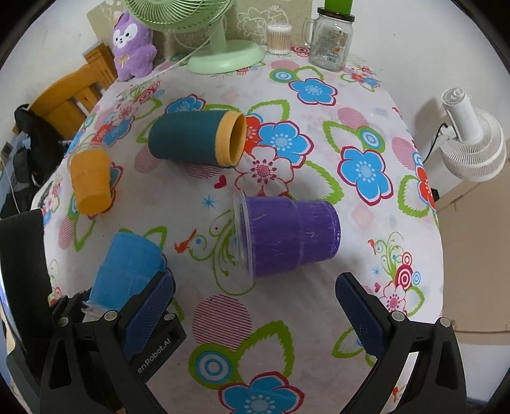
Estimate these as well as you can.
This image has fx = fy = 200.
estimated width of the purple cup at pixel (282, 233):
0.06m
